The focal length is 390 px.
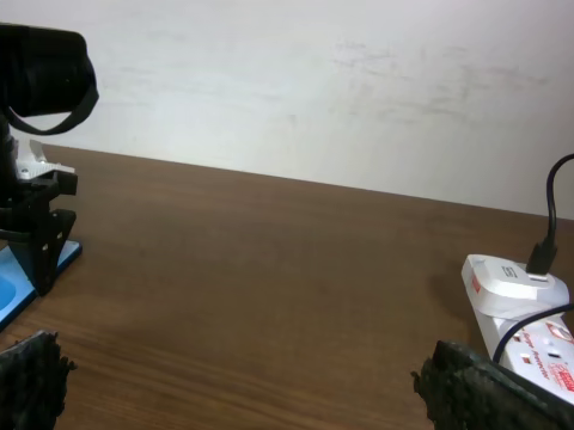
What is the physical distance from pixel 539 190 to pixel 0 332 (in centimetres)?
68.0

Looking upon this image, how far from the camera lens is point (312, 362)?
31.2cm

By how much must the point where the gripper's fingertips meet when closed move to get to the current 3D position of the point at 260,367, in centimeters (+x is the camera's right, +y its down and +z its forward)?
(-1.2, 8.4, 20.7)

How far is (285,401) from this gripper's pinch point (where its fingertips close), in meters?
0.208

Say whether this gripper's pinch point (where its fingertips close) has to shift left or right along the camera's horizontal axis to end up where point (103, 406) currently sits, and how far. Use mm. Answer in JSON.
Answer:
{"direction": "left", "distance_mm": 117}

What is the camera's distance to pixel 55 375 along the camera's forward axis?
0.286ft

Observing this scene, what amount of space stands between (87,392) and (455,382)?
265 millimetres

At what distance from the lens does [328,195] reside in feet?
1.948

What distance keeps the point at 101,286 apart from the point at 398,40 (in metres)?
0.473

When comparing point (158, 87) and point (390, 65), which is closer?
point (390, 65)

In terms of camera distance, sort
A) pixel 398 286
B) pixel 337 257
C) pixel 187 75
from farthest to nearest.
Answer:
pixel 187 75 → pixel 337 257 → pixel 398 286

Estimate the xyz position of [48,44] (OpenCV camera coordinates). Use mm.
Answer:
(-179, -128, 272)

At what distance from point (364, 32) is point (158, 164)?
373 mm

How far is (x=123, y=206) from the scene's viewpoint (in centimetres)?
50.1

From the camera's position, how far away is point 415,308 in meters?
0.385

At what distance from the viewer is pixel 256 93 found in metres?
0.582

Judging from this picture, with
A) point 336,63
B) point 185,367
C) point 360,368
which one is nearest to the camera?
point 185,367

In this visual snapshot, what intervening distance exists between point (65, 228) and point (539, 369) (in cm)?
39.0

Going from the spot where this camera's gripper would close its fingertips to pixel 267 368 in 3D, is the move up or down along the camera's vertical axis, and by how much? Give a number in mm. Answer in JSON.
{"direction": "down", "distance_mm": 85}

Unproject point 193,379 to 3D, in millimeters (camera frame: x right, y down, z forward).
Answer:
(-70, 123, 284)

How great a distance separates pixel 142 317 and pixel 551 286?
0.346m

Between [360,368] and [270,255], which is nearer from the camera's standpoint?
[360,368]

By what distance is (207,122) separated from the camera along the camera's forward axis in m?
0.615

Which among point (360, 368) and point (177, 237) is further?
point (177, 237)

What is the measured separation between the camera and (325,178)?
631 millimetres

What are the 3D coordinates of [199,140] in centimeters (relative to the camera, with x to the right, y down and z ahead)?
(-14.6, -12.4, 63.1)

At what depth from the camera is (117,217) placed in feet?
1.558
